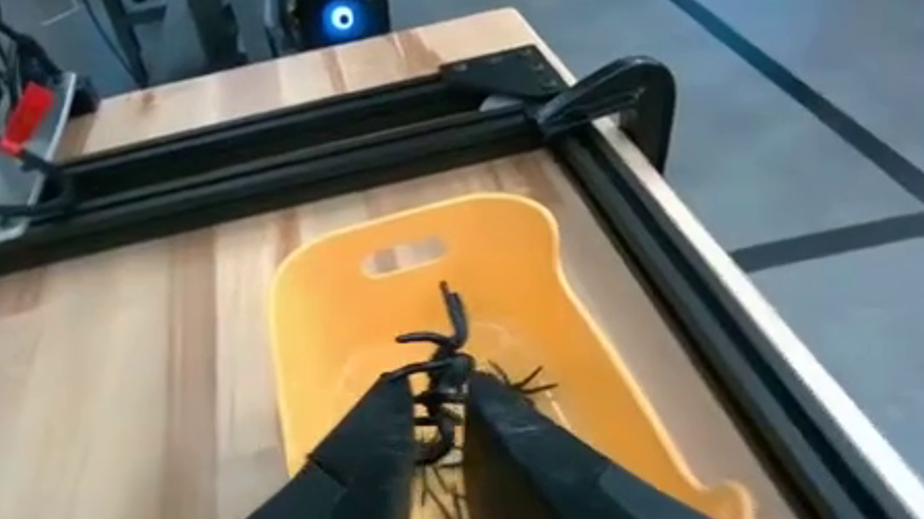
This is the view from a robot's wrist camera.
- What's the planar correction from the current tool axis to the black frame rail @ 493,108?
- 4.8 cm right and 2.2 cm up, then it's aligned.
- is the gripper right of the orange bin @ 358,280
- yep
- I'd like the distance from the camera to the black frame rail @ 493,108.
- Close to 36.9 cm.
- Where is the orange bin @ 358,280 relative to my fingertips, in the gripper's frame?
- In the gripper frame, the offset from the fingertips to the orange bin @ 358,280 is 2.1 cm left, 2.8 cm down and 14.4 cm forward.
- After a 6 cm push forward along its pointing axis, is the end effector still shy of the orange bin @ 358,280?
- yep
